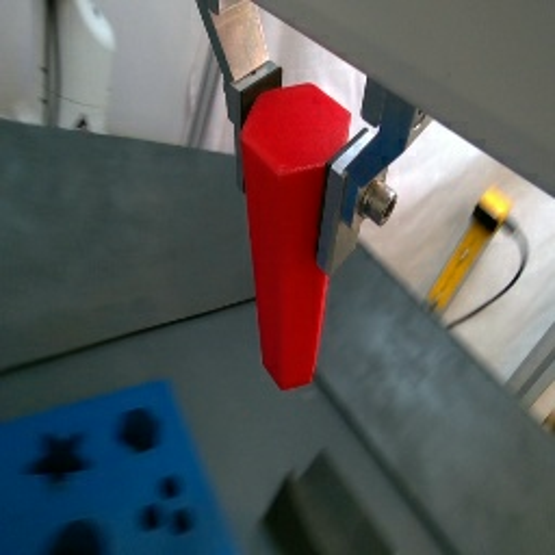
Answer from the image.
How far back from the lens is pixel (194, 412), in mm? 442 mm.
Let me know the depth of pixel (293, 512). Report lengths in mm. 353 mm.
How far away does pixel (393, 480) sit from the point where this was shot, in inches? 20.4 in.
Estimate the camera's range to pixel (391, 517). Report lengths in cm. 47.2 cm.
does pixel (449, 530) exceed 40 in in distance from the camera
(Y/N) N.
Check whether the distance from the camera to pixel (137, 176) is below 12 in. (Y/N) N.
